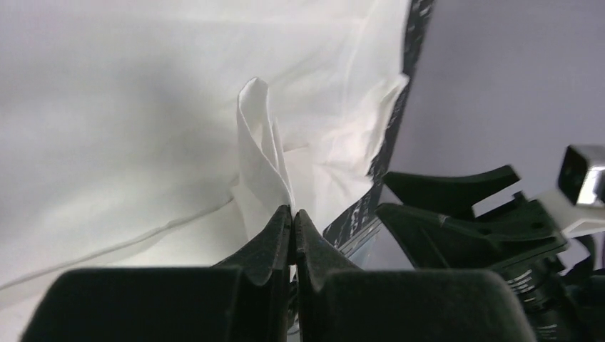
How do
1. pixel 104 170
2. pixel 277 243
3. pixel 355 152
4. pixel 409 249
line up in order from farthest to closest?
pixel 355 152 > pixel 409 249 > pixel 104 170 > pixel 277 243

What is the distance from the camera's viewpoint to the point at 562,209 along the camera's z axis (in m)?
0.23

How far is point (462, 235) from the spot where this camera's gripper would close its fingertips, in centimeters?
15.7

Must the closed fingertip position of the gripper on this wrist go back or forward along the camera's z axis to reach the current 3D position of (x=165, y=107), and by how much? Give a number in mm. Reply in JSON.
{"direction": "forward", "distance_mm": 93}

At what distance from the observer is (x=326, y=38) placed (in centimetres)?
35.6

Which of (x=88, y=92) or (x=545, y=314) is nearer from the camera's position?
(x=88, y=92)

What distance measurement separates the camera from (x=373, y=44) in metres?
0.42

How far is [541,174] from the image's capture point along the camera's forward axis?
0.56 meters

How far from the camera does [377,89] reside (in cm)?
48.1

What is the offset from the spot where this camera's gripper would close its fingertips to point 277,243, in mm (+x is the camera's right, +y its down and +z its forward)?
(-4, 4, -55)

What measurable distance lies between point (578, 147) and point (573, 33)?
1.243 feet

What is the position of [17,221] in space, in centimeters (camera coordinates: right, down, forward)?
(-17.9, 3.0, 19.5)

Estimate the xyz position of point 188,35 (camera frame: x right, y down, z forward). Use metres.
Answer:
(-0.083, -0.106, 0.234)

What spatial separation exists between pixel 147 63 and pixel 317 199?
29.9 centimetres

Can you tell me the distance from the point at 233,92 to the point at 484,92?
0.51 metres

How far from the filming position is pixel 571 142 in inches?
20.43

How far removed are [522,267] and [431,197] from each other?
9.8 cm

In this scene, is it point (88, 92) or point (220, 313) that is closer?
point (220, 313)

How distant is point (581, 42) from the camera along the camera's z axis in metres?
0.48

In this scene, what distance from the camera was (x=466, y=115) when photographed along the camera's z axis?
61.0 centimetres

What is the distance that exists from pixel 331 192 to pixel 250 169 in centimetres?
34.1

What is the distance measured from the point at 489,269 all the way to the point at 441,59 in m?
0.51

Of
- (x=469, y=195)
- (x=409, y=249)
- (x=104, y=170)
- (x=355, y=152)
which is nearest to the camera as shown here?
(x=104, y=170)

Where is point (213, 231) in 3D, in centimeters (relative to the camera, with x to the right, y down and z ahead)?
(-8.8, 6.1, 32.7)

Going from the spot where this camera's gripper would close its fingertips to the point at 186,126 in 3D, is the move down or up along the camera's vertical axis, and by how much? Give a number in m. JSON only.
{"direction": "up", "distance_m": 0.059}

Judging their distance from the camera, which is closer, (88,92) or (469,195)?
(88,92)

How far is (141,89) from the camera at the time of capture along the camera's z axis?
0.22m
